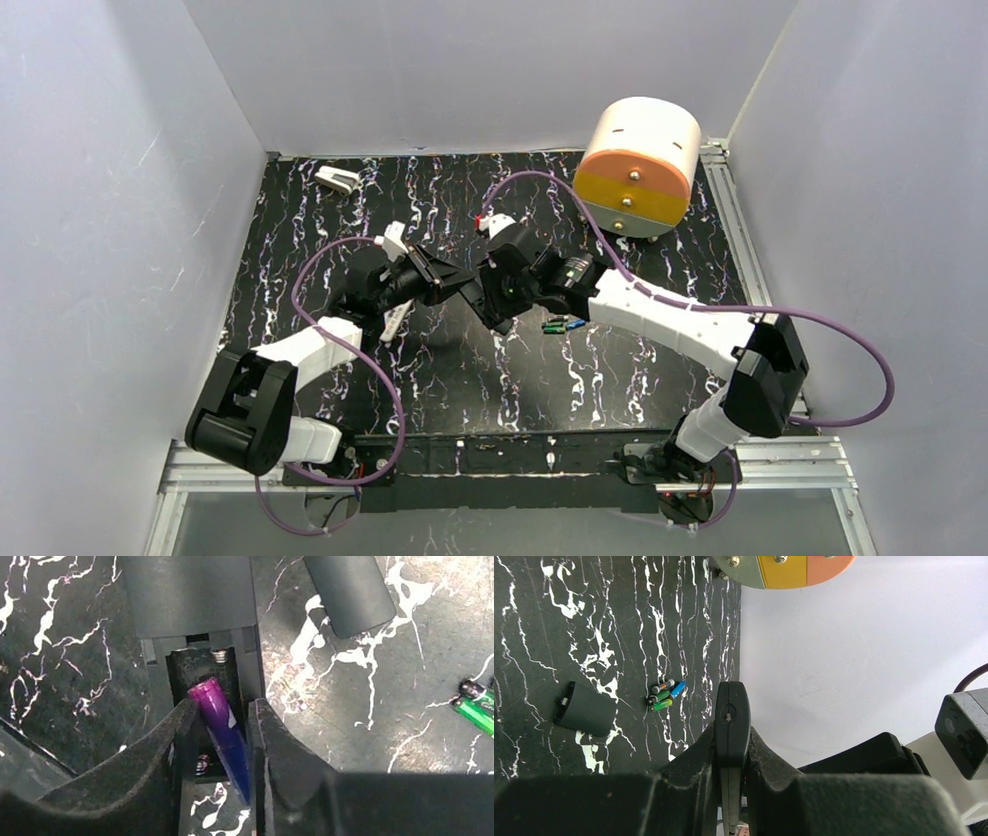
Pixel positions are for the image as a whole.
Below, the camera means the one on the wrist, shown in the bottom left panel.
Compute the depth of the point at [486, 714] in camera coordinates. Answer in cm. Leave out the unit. 27.1
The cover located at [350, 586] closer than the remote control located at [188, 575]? nope
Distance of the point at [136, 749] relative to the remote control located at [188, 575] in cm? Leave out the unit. 5.4
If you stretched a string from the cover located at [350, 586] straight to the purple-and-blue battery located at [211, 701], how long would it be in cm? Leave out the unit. 15.9
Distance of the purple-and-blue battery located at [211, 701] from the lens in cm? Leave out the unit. 14.4
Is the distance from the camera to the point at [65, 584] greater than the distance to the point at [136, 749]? yep
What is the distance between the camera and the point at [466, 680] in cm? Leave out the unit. 27.6
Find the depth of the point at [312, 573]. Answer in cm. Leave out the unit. 27.3
